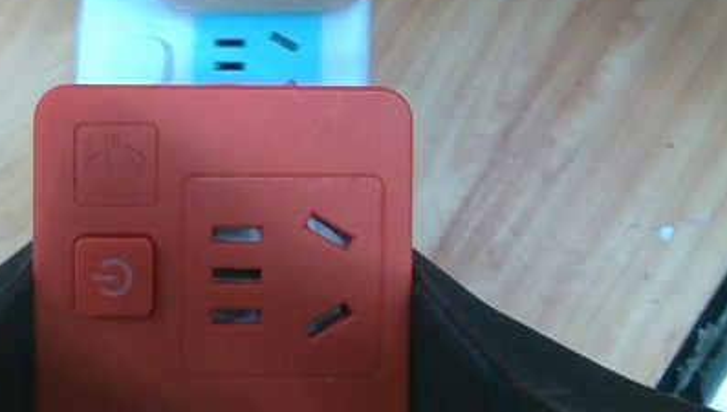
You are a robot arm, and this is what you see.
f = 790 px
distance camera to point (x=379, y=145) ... 0.125 m
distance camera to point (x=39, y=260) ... 0.116 m
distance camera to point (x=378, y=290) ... 0.125 m
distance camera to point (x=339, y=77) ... 0.192 m
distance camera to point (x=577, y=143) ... 0.237 m
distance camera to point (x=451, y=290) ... 0.124 m
